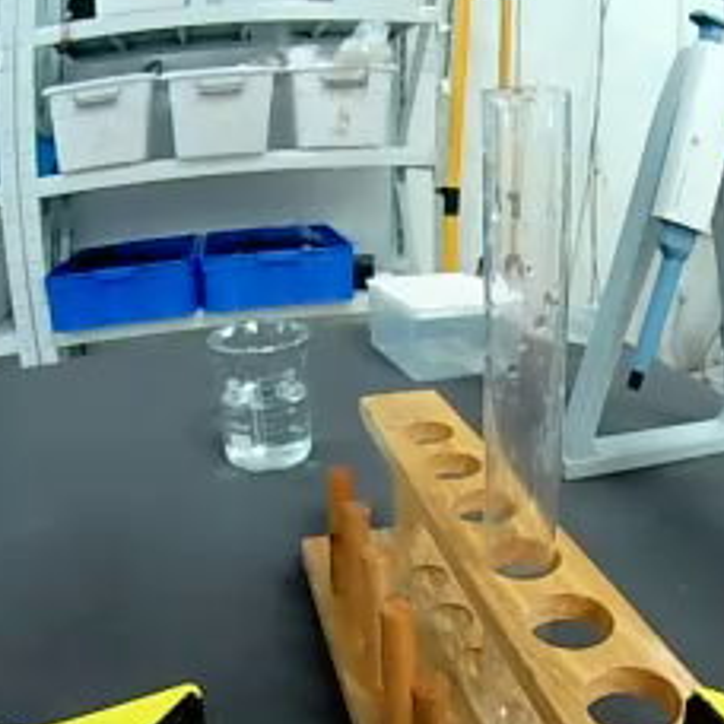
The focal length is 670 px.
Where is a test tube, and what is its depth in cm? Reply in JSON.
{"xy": [522, 119], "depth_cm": 12.9}
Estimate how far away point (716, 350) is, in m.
2.891
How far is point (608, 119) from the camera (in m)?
2.402
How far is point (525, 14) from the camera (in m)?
2.112
